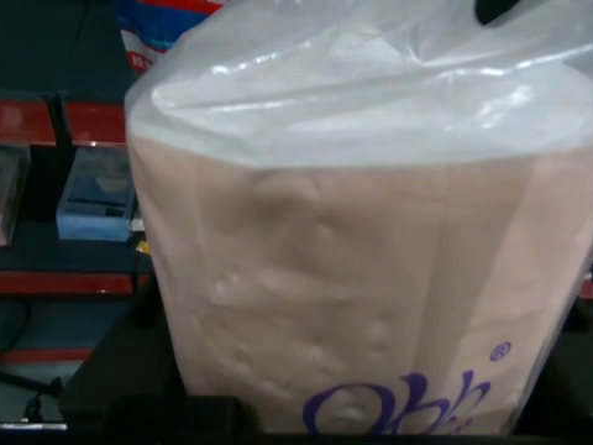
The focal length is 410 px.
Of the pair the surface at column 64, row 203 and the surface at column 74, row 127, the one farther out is the surface at column 64, row 203.
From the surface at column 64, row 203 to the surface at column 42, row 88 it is 40 cm.
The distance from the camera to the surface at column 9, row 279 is 70 cm.
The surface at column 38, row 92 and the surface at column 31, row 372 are 90 cm apart.
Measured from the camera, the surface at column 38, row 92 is 35 cm away.
